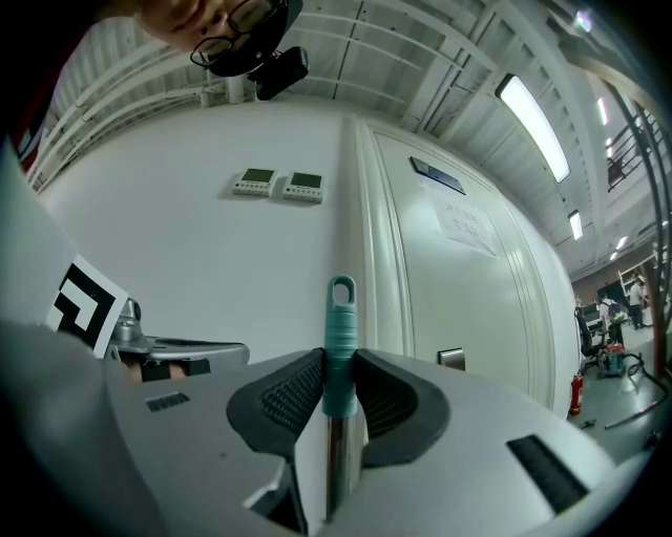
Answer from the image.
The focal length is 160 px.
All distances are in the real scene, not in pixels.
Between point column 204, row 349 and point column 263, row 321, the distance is 12.3 centimetres.
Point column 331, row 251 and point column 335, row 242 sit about 2.1 centimetres from each other.
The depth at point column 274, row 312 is 22.5 centimetres.
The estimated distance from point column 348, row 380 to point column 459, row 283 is 38.8 centimetres.
